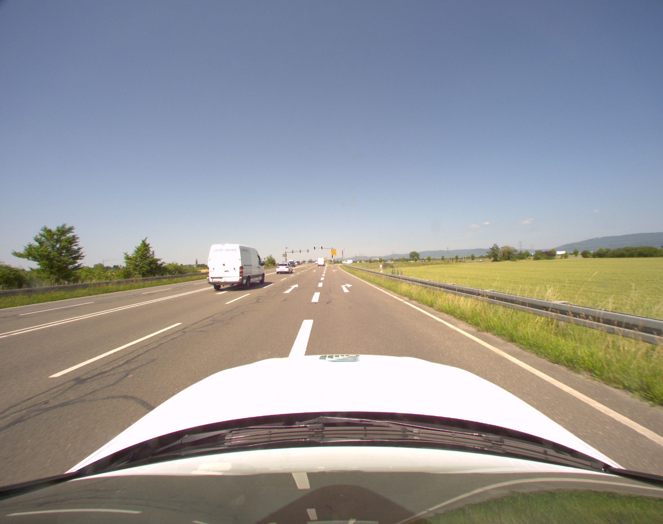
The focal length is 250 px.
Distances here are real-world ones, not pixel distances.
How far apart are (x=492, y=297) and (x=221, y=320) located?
7.00m

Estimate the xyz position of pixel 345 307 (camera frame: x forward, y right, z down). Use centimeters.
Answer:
(821, 31, 155)

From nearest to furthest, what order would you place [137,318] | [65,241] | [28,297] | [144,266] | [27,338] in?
1. [27,338]
2. [137,318]
3. [28,297]
4. [65,241]
5. [144,266]

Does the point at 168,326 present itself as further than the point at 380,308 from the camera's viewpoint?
No

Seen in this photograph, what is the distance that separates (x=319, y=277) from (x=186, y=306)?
15.4m

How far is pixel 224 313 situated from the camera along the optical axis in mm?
7693

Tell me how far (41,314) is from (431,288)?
13681mm

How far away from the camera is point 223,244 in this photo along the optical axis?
13090 mm

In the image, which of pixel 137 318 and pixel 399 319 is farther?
pixel 137 318

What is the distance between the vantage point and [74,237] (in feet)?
67.8

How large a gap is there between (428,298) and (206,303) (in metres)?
8.34

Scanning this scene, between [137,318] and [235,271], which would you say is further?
[235,271]

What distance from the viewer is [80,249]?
20419 mm

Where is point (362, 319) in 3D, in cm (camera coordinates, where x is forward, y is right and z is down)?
(650, 69, 154)

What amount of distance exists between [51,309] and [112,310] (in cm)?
375

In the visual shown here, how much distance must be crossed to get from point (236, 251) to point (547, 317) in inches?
502

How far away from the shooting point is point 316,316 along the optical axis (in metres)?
7.00

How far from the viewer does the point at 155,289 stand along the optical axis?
18123 mm

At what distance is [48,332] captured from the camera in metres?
5.80

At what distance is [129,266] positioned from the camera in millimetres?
27408

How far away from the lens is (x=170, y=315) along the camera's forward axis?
759 centimetres

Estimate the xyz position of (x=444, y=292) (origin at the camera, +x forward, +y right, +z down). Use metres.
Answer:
(8.45, 3.70, 1.08)

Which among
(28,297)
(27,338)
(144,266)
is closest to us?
(27,338)
